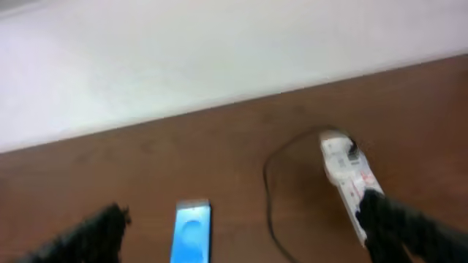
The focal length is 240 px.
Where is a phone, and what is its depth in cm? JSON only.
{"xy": [191, 231], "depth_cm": 43.9}
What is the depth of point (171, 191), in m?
0.519
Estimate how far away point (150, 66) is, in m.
0.573
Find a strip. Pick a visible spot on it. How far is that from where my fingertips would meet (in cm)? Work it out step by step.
Where the fingertips would meet: pixel (231, 217), depth ≈ 9.5 cm
Strip: pixel (344, 175), depth ≈ 40.3 cm
Forward = object depth - fingertip depth = 40.3 - 9.5 = 30.8 cm
Right of the fingertips ≈ 19.2 cm
Down from the fingertips ≈ 4.3 cm
Distance = √(forward² + right² + down²) = √(30.8² + 19.2² + 4.3²) = 36.5 cm
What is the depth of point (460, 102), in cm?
50.7
